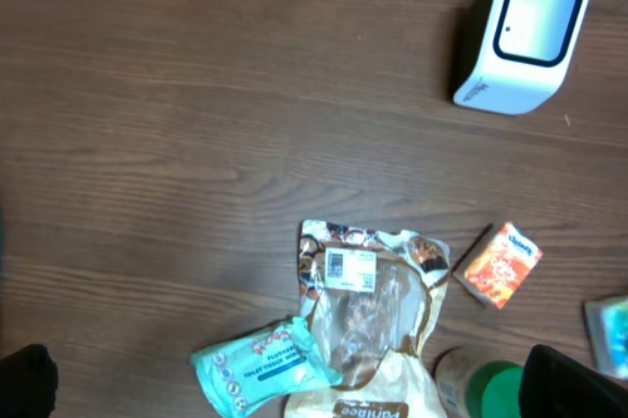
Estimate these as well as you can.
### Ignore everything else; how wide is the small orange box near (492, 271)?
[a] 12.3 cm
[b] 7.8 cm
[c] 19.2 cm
[b]

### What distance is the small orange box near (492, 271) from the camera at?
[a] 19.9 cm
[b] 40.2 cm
[b]

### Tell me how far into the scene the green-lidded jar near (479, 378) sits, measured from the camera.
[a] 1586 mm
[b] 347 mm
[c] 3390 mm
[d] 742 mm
[b]

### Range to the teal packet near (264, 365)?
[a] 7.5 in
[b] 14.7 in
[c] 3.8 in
[b]

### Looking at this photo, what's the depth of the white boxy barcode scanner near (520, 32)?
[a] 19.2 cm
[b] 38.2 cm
[b]

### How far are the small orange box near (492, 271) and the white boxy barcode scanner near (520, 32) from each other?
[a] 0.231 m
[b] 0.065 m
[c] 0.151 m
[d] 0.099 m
[a]

